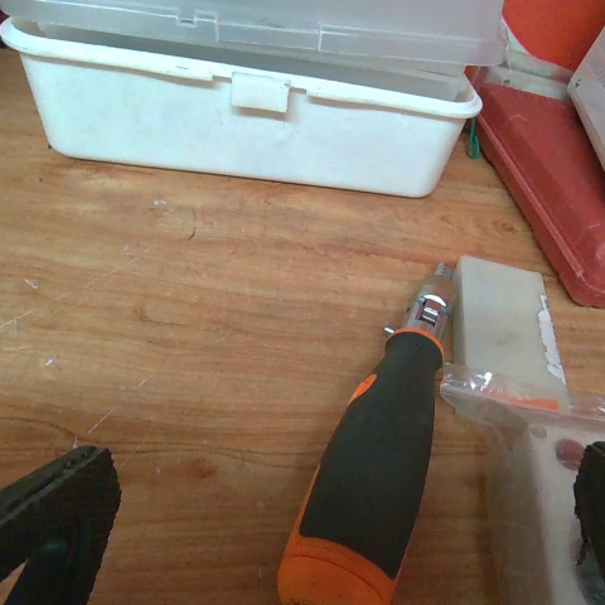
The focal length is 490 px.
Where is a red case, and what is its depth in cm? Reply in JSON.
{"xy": [598, 240], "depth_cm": 27.2}
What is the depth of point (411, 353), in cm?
20.6
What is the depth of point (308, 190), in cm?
32.3
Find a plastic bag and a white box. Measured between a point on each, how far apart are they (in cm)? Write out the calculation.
Plastic bag: pixel (572, 441), depth ≈ 17.7 cm
White box: pixel (245, 107), depth ≈ 27.6 cm
Offset in the image plane ≈ 21.2 cm
Depth offset = 27.6 - 17.7 = 9.9 cm
Straight-line distance = sqrt(offset in the image plane^2 + depth offset^2) = sqrt(21.2^2 + 9.9^2) = 23.4 cm
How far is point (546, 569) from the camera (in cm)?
14.7
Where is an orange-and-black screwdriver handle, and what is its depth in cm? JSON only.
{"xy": [377, 466], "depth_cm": 15.7}
